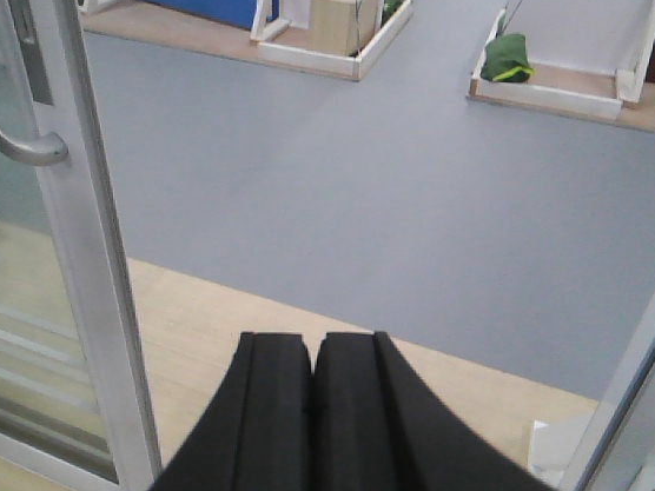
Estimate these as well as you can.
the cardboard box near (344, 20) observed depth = 2.70 m.
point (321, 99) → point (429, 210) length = 0.90 m.
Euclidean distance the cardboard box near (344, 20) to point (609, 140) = 1.27 m.
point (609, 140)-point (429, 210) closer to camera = Point (429, 210).
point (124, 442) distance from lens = 0.94 m.
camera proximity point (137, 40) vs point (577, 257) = Point (577, 257).
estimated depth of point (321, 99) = 2.56 m.
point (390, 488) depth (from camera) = 0.08 m.
